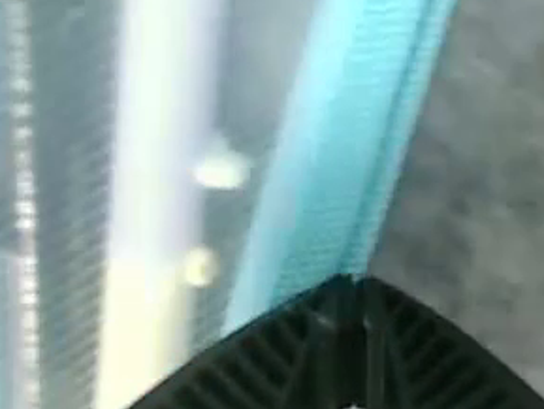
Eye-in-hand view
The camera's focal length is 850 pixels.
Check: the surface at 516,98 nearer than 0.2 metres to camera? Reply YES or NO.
YES
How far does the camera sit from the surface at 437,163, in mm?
118 millimetres.
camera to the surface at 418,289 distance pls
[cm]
Around 12.2 centimetres.
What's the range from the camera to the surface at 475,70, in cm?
I'd say 11.4 centimetres.
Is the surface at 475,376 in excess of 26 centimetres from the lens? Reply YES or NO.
NO
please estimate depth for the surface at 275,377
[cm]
The depth is 11.0 centimetres.
